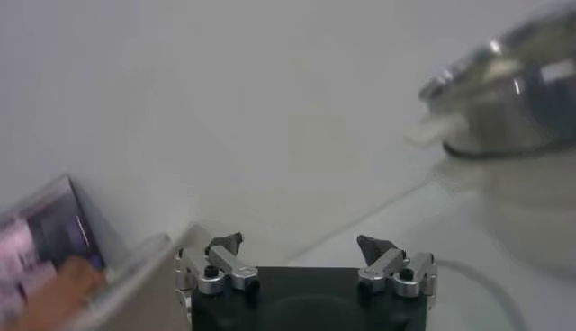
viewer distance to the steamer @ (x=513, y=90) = 0.22 m
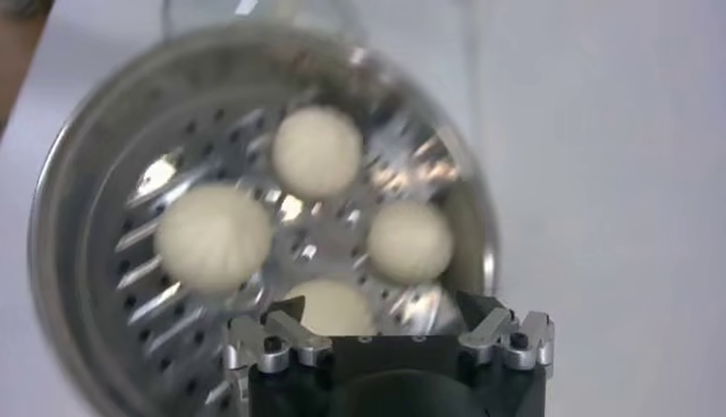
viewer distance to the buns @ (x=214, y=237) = 0.23 m
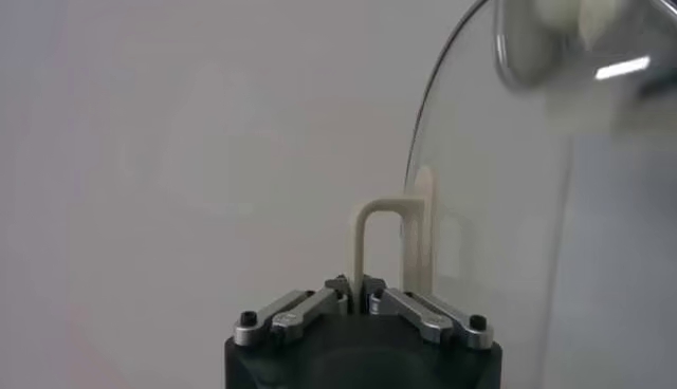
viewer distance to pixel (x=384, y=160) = 0.58 m
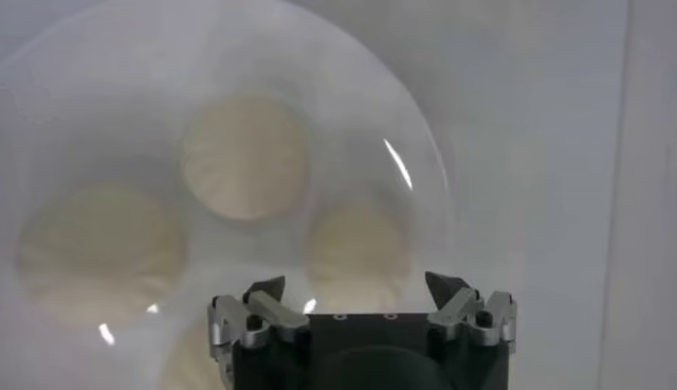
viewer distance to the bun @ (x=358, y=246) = 0.26 m
